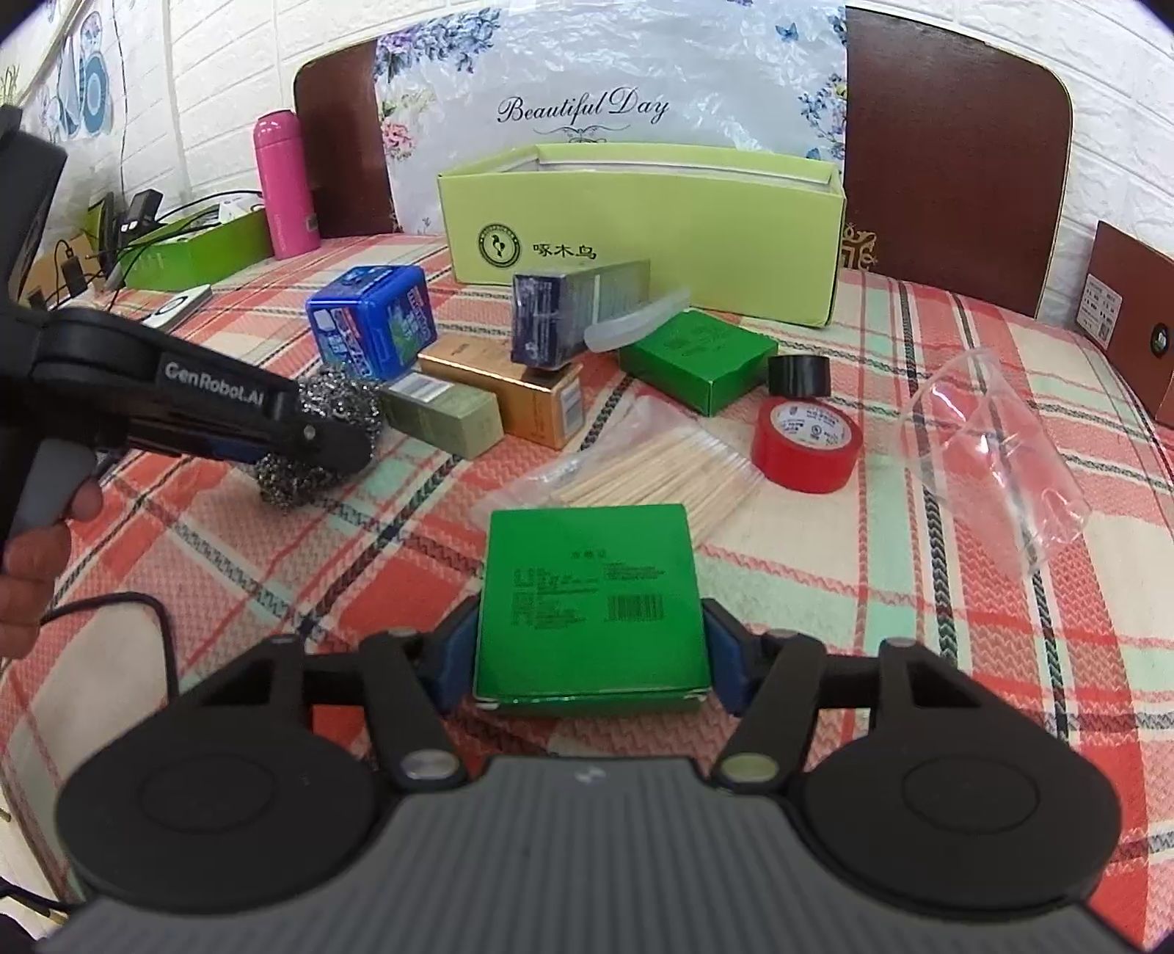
1. Is the green box at (588, 601) narrow enough for the jaws at an opening of 0.08 m? Reply YES or NO.
YES
2. The green box at (588, 601) is staying where it is; to get the green carton at (743, 230) there, must it go farther from the camera or closer to it?
closer
3. Is the pink bottle on the right-hand or left-hand side of the green box at (588, 601) in this picture?
left
4. Which side of the image would the brown box at (540, 405) move toward on its way to the green carton at (743, 230), the left or the right?
right
5. What depth direction, closer to the camera or farther from it, takes the brown box at (540, 405) to the pink bottle?
farther
